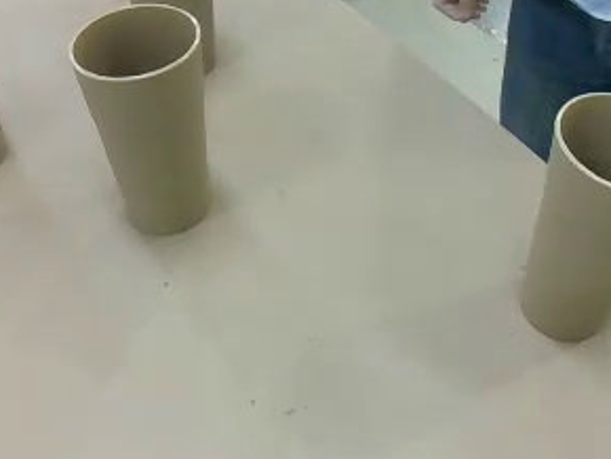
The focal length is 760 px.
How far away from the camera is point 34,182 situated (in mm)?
618

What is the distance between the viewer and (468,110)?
67.4 cm

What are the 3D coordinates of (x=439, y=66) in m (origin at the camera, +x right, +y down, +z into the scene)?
(0.405, -0.495, 2.205)

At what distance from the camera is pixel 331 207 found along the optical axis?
0.591 meters

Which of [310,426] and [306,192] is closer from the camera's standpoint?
[310,426]

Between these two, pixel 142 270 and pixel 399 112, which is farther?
pixel 399 112

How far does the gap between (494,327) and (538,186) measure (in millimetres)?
154

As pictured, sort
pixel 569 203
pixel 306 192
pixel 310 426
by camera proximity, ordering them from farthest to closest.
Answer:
pixel 306 192 > pixel 310 426 > pixel 569 203

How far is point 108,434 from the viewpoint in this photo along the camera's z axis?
0.462 meters

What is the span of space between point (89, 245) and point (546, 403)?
36.0 centimetres

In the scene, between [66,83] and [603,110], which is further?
[66,83]

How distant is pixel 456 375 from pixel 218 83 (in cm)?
36.5

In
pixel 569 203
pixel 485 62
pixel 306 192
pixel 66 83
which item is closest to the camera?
pixel 569 203

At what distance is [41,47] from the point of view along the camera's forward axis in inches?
29.58

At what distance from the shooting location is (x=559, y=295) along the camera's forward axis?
0.475m

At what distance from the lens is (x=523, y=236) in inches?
22.53

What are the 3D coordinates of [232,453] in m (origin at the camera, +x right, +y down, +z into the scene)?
(-0.045, 0.141, 0.454)

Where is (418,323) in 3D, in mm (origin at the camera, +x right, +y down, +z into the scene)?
(80, 65, 519)

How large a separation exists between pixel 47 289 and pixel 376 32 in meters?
0.423

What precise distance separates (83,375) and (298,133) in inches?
11.14

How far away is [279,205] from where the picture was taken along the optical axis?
0.594 meters

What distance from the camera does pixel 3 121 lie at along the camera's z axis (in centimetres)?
67.3

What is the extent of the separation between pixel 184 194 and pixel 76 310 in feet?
0.384
